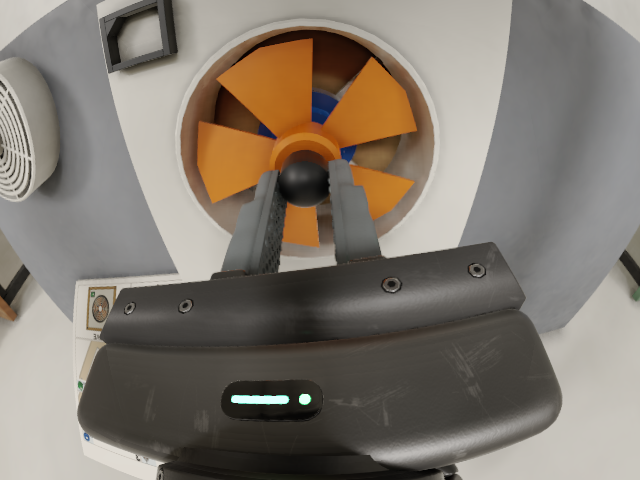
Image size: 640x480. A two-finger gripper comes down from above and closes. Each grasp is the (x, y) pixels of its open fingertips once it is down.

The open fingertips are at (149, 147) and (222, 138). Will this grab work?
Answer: No

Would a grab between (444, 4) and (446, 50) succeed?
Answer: No

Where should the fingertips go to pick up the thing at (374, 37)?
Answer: [[326, 3], [333, 52]]

